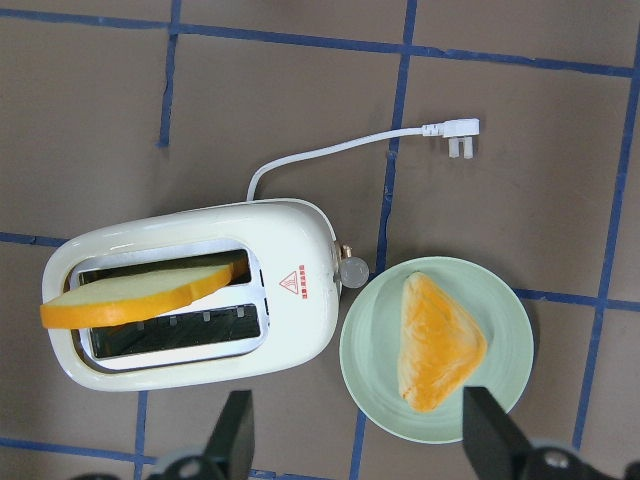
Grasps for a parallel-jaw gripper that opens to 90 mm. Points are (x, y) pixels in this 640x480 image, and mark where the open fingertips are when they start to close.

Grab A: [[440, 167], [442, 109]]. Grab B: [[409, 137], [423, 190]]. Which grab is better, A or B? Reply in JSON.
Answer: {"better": "A", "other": "misses"}

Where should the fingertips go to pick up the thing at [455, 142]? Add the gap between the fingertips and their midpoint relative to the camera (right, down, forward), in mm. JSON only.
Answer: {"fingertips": [[440, 162], [447, 112]], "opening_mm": 51, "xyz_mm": [124, -104, 473]}

